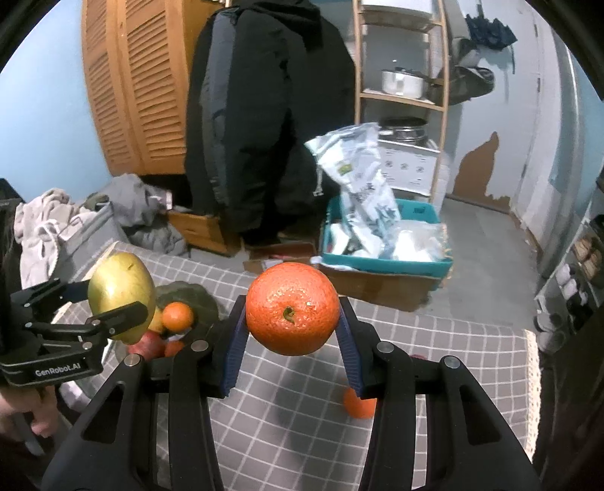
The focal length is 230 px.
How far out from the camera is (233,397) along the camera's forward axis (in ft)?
0.951

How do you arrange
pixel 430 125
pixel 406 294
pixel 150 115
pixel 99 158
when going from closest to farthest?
pixel 406 294 < pixel 150 115 < pixel 430 125 < pixel 99 158

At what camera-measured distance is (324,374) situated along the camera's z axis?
33.1cm

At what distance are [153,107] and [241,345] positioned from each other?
0.935m

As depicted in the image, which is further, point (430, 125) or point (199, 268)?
point (430, 125)

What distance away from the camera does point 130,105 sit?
657 mm

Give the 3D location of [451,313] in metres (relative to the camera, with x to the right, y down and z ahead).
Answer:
(0.643, 0.278, 0.750)

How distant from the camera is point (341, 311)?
0.100m

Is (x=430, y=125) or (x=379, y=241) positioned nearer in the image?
(x=379, y=241)

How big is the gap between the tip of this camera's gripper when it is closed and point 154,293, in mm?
126

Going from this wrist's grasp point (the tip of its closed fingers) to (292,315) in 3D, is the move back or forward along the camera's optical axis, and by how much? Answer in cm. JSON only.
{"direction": "back", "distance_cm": 4.2}

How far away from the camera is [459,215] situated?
48.75 inches

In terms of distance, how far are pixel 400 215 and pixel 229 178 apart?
54.6cm

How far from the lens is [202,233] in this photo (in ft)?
3.281

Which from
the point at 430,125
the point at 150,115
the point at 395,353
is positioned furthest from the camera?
the point at 430,125

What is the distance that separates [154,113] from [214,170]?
1.292ft

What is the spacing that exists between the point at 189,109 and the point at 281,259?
62.6 centimetres

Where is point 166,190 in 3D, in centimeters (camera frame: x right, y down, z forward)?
(-62.3, -26.6, 101.8)

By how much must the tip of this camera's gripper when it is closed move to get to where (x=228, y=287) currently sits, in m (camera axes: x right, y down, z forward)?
(-0.131, 0.053, 0.335)

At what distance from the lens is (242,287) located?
461mm

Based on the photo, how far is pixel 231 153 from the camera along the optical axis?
0.555 m

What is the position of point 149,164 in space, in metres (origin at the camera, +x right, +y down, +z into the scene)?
(-0.627, -0.351, 0.842)

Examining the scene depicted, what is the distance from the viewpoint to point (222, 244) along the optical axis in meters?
1.000

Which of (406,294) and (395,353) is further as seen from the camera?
(406,294)

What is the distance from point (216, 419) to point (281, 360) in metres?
0.146

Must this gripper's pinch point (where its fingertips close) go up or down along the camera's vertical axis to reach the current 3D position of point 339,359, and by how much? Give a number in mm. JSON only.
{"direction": "down", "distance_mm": 155}

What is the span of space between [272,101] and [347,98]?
0.306 m
